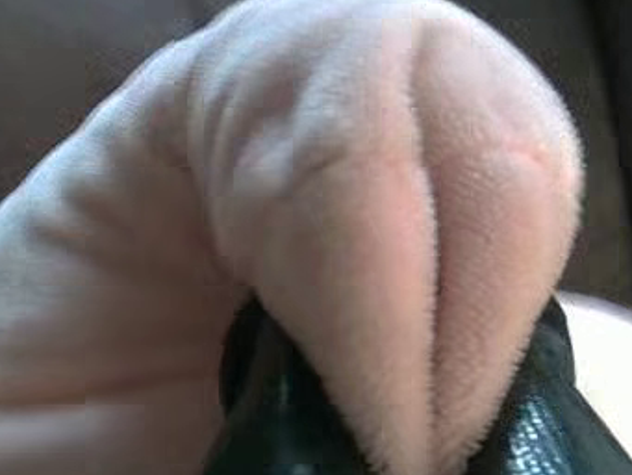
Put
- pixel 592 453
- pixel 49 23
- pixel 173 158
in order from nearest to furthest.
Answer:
pixel 592 453
pixel 173 158
pixel 49 23

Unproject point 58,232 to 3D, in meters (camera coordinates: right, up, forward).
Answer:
(-0.041, 0.001, 0.120)

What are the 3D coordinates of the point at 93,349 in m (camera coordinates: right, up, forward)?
(-0.034, -0.017, 0.113)

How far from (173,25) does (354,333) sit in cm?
34.9

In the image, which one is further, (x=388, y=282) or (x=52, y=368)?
(x=52, y=368)

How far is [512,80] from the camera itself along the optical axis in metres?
0.070

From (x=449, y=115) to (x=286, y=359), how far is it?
2.5 cm

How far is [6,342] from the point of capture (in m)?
0.118

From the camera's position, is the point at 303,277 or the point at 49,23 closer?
the point at 303,277

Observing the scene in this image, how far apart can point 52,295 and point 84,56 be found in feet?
0.744

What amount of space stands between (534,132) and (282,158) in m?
0.022

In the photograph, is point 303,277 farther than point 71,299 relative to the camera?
No

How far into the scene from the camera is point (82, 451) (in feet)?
0.352

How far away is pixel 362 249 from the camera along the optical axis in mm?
59

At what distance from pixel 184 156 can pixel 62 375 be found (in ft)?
0.132

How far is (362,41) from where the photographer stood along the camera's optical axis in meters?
0.069

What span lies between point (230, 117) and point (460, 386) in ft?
0.123

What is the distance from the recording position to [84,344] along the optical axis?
11.4cm

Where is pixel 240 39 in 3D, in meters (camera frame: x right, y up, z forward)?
(-0.009, 0.023, 0.088)

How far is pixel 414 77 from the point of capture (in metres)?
0.067

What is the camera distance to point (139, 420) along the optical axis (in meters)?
0.107

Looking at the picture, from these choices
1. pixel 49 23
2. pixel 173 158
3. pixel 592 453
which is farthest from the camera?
pixel 49 23

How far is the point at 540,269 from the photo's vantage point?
0.063 m
